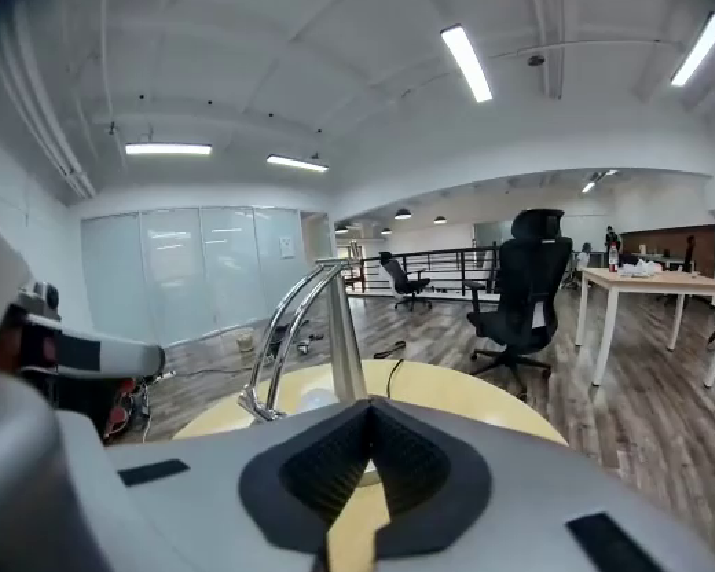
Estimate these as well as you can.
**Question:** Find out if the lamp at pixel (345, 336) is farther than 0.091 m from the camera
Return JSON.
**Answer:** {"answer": true}

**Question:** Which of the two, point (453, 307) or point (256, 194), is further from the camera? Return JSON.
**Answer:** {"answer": "point (256, 194)"}

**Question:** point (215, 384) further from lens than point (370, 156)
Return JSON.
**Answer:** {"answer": false}

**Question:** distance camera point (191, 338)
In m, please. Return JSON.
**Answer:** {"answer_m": 3.11}

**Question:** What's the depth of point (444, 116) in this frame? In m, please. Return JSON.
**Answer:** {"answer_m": 2.97}

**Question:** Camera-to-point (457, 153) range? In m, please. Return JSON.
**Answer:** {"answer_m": 3.02}

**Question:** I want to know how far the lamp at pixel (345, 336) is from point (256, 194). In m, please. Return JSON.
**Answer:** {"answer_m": 4.72}

